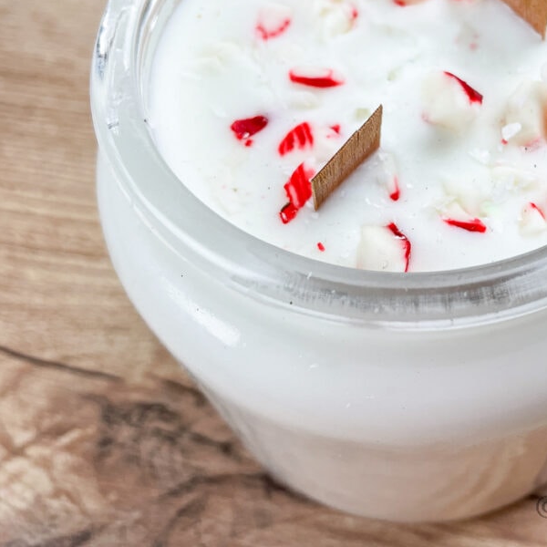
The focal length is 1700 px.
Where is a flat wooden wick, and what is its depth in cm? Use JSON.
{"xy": [347, 158], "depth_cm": 22.7}
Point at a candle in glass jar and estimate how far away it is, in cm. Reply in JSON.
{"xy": [429, 77], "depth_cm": 24.1}
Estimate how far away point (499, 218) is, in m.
0.228
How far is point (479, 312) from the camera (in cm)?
21.0
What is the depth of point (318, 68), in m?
0.246
